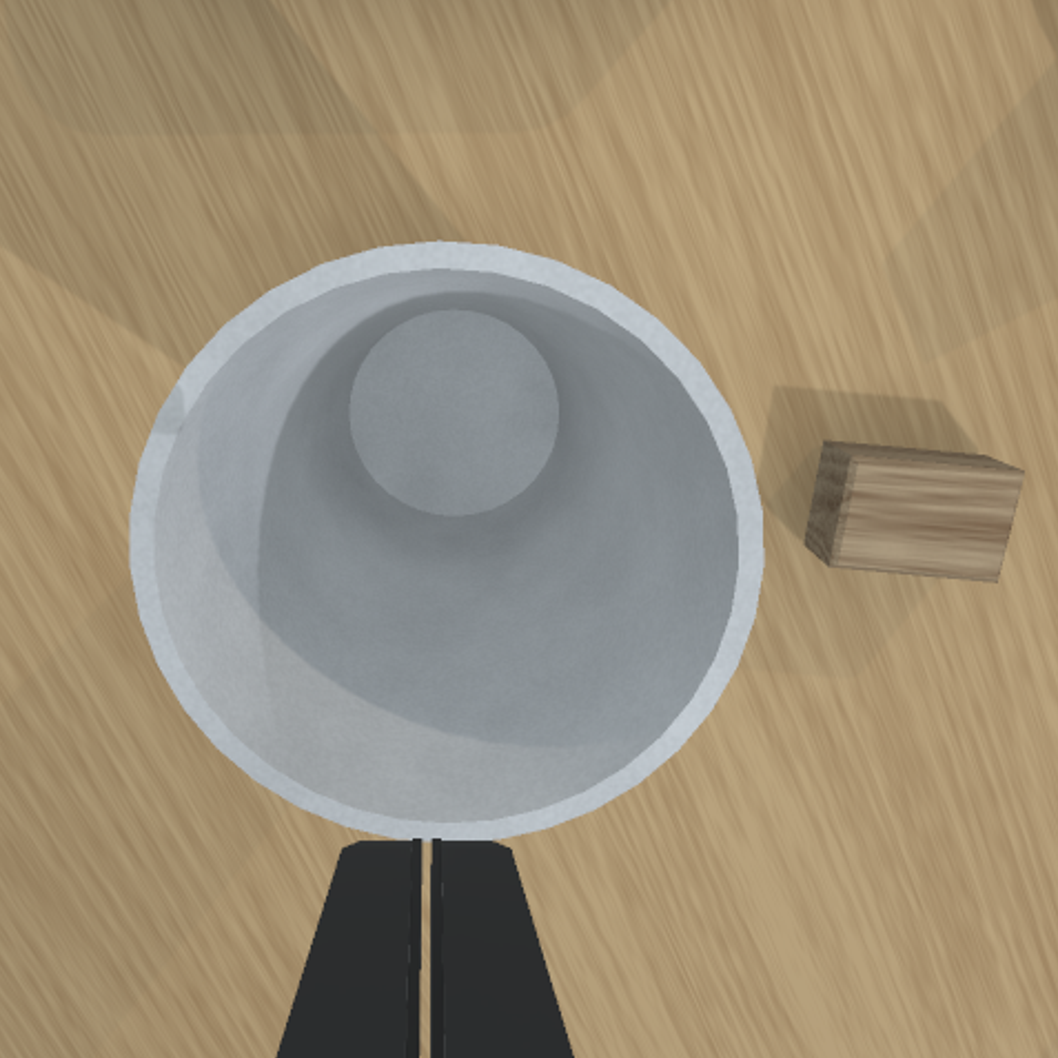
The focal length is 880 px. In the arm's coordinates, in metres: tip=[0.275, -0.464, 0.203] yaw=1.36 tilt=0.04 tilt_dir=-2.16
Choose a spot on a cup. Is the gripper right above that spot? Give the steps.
Cup: pixel (446, 542)
Going straight down, the gripper lands at: (451, 473)
Gap right in the image ~ -0.001 m
Gap up in the image ~ -0.011 m
Image right, in the arm's axes = (cos(yaw), sin(yaw)) = (cos(1.36), sin(1.36)) = (0.209, 0.978)
Image up, in the arm's axes = (-sin(yaw), cos(yaw)) = (-0.978, 0.209)
Move = gap right * image right + gap up * image up = -0.001 * (0.209, 0.978) + (-0.011) * (-0.978, 0.209) = (0.011, -0.003) m
Goal = tip + move = (0.275, -0.464) + (0.011, -0.003) = (0.286, -0.467) m
Length of the move = sqrt(0.011**2 + (-0.003)**2) = 0.011 m
Lined up (within 0.02 m)? 0.011 < 0.02, so yes
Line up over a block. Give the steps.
Block: pixel (912, 511)
Going straight down, the gripper lands at: (451, 473)
Gap right in the image ~ 0.100 m
Gap up in the image ~ -0.003 m
Image right, in the arm's axes = (cos(yaw), sin(yaw)) = (cos(1.36), sin(1.36)) = (0.209, 0.978)
Image up, in the arm's axes = (-sin(yaw), cos(yaw)) = (-0.978, 0.209)
Move = gap right * image right + gap up * image up = 0.100 * (0.209, 0.978) + (-0.003) * (-0.978, 0.209) = (0.024, 0.097) m
Goal = tip + move = (0.275, -0.464) + (0.024, 0.097) = (0.299, -0.367) m
Length of the move = sqrt(0.024**2 + 0.097**2) = 0.100 m
Lined up already (within 0.02 m)? 0.100 >= 0.02, so no
